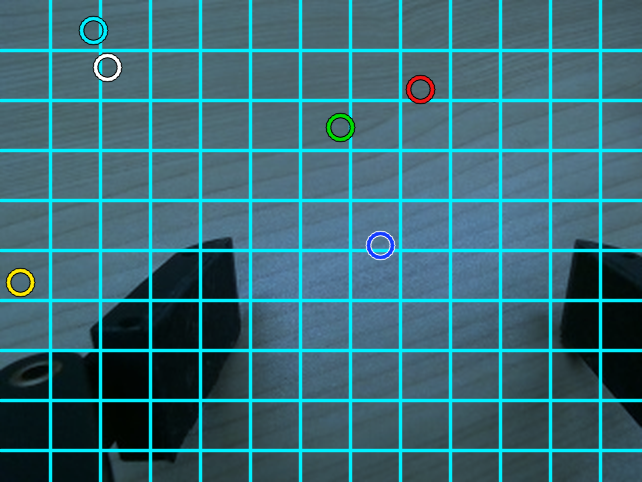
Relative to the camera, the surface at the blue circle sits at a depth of 11.3 cm.
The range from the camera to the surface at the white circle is 15.2 cm.
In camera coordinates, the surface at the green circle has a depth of 13.3 cm.
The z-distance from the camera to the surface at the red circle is 13.9 cm.
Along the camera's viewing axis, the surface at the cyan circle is 16.2 cm out.
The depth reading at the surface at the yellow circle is 11.6 cm.
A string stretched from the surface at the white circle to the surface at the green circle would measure 8.3 cm.
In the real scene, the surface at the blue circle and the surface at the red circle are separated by 5.9 cm, point to point.
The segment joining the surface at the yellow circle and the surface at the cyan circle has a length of 9.7 cm.
